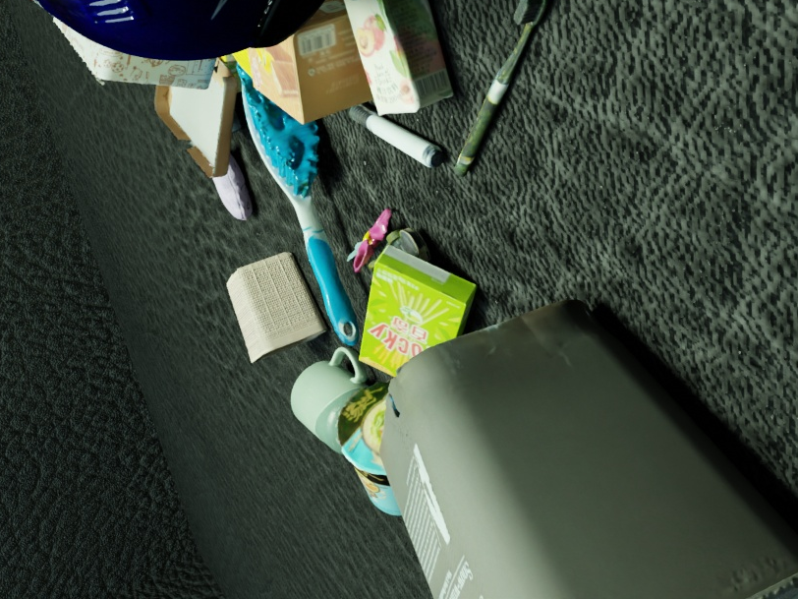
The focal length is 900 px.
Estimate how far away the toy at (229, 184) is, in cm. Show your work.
Edge pixels: (228, 160), (251, 215)
Actual size parallel to the image plane ≈ 7.9 cm
Size in pixels = √((251 − 228)² + (215 − 160)²) = 60 px
Depth = focal length × actual size ÷ size in pixels = 900 × 7.9 ÷ 60 = 118.5 cm
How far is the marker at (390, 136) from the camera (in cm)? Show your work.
Edge pixels: (348, 110), (442, 162)
Actual size parallel to the image plane ≈ 9.0 cm
Size in pixels = √((442 − 348)² + (162 − 110)²) = 107 px
Depth = focal length × actual size ÷ size in pixels = 900 × 9.0 ÷ 107 = 75.7 cm
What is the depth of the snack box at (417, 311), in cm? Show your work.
Edge pixels: (429, 262), (385, 374)
Actual size parallel to the image plane ≈ 10.6 cm
Size in pixels = √((429 − 385)² + (374 − 262)²) = 120 px
Depth = focal length × actual size ÷ size in pixels = 900 × 10.6 ÷ 120 = 79.5 cm
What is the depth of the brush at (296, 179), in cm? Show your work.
Edge pixels: (236, 63), (355, 346)
Actual size parallel to the image plane ≈ 31.5 cm
Size in pixels = √((355 − 236)² + (346 − 63)²) = 307 px
Depth = focal length × actual size ÷ size in pixels = 900 × 31.5 ÷ 307 = 92.3 cm
